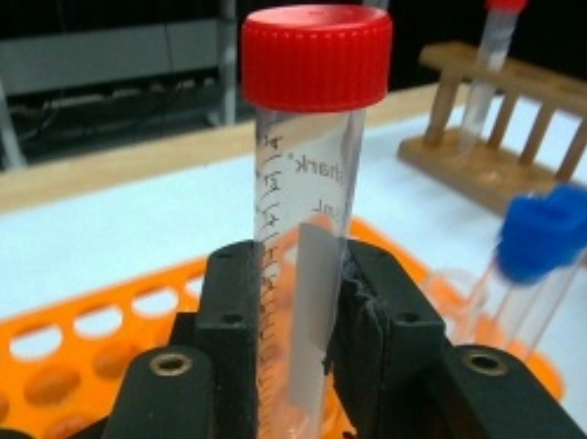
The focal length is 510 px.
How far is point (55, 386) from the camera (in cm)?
16.7
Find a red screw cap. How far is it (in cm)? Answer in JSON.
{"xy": [315, 48], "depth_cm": 5.7}
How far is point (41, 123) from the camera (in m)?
1.843
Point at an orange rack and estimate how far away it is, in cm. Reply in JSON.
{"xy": [27, 374], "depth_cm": 16.7}
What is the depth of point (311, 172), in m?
0.067
